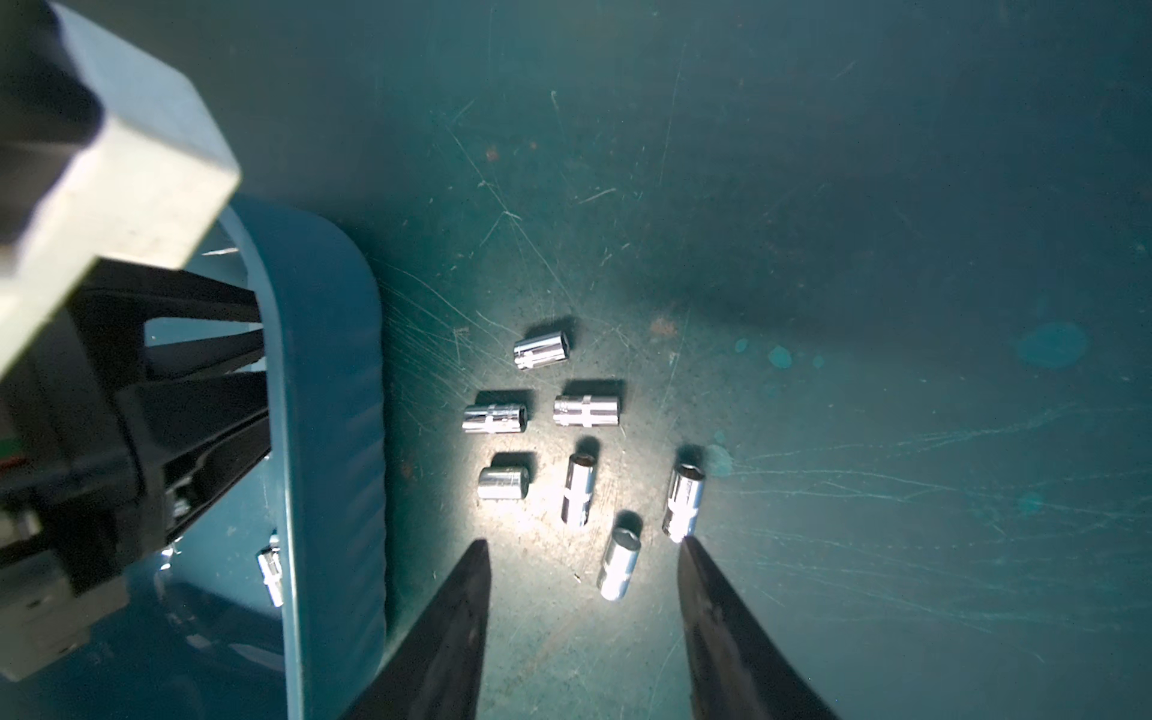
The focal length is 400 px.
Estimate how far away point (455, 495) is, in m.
0.19
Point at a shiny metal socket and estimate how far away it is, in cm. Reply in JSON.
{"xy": [537, 351], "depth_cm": 16.2}
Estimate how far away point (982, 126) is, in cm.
13.3
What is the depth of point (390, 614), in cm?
20.6
